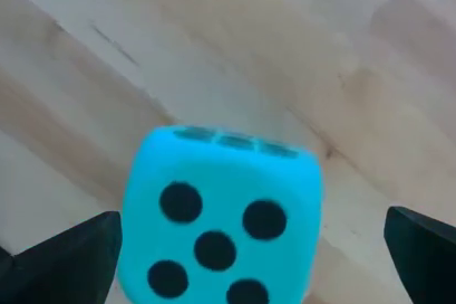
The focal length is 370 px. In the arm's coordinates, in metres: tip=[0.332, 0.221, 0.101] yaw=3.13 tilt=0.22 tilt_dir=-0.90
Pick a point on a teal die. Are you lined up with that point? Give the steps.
Teal die: pixel (221, 216)
Spot straight below the gripper: (267, 201)
Error right in the image ~ -0.017 m
Error up in the image ~ -0.006 m
Image right, in the arm's axes = (cos(yaw), sin(yaw)) = (cos(3.13), sin(3.13)) = (-1.000, 0.012)
Image up, in the arm's axes = (-sin(yaw), cos(yaw)) = (-0.012, -1.000)
Move = error right * image right + error up * image up = -0.017 * (-1.000, 0.012) + (-0.006) * (-0.012, -1.000) = (0.017, 0.006) m
Target = tip + move = (0.332, 0.221) + (0.017, 0.006) = (0.349, 0.227) m
Length of the move = sqrt(0.017**2 + 0.006**2) = 0.018 m
Lined up (within 0.02 m)? 0.018 < 0.02, so yes
